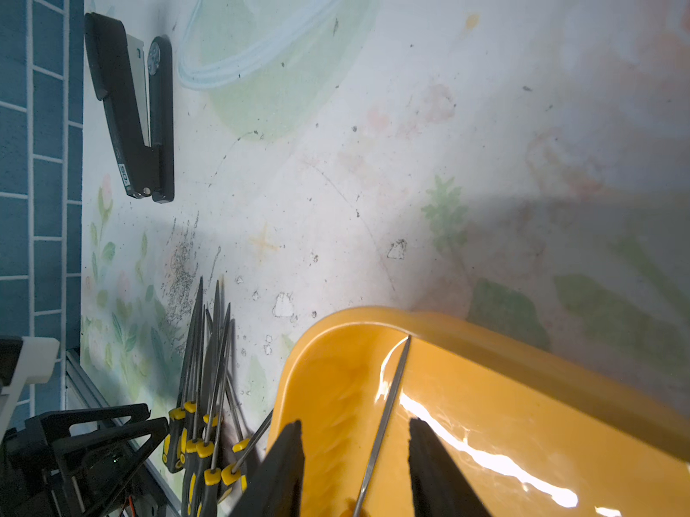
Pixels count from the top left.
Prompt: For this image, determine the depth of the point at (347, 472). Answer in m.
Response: 0.167

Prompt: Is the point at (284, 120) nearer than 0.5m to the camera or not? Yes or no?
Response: Yes

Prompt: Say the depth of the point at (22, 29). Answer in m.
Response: 0.438

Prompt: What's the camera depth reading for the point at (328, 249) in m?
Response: 0.190

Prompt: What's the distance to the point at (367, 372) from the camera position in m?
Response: 0.158

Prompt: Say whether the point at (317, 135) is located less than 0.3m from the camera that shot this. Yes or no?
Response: Yes

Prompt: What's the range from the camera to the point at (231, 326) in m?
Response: 0.252

